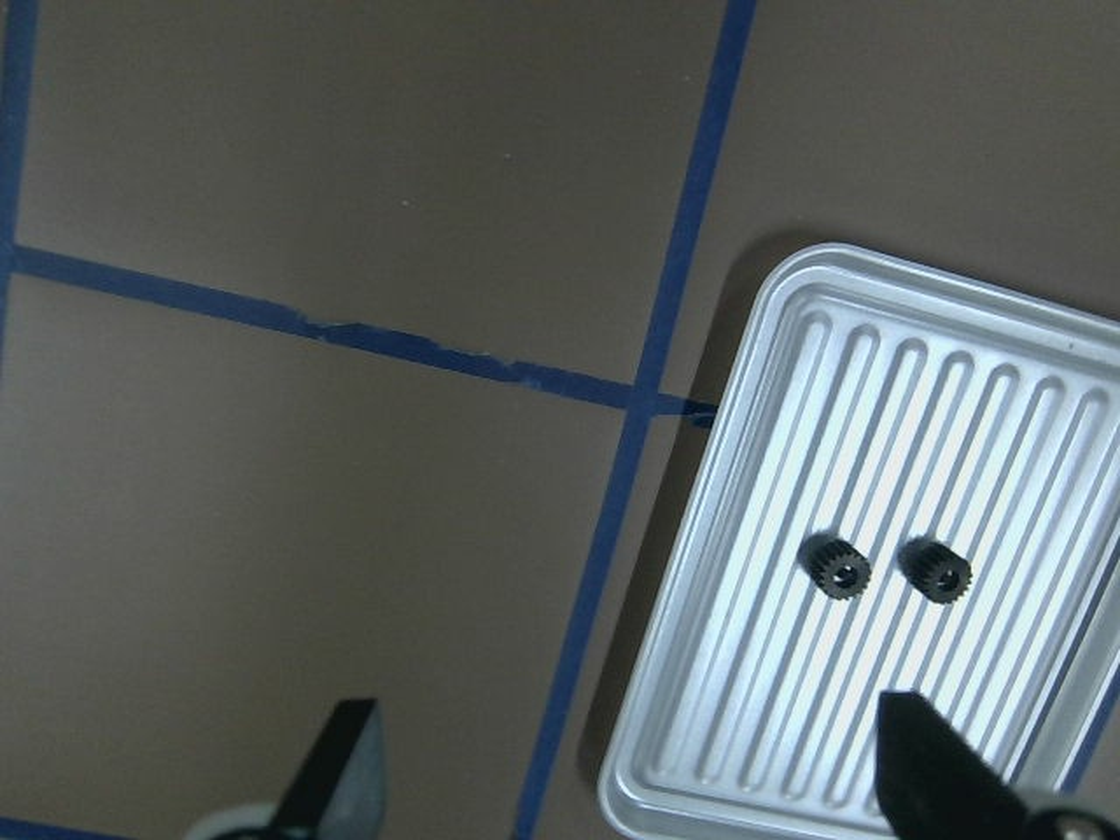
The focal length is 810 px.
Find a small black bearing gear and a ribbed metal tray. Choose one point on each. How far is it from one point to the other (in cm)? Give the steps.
Small black bearing gear: at (833, 564), depth ≈ 31.9 cm
Ribbed metal tray: at (907, 401), depth ≈ 31.8 cm
Gap in the image plane ≈ 7.0 cm
Depth gap = 31.9 - 31.8 = 0.1 cm
Distance = sqrt(gap in the image plane^2 + depth gap^2) = sqrt(7.0^2 + 0.1^2) = 7.0 cm
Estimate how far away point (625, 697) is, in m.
0.328
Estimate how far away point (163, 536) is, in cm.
31.4
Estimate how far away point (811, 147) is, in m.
0.295
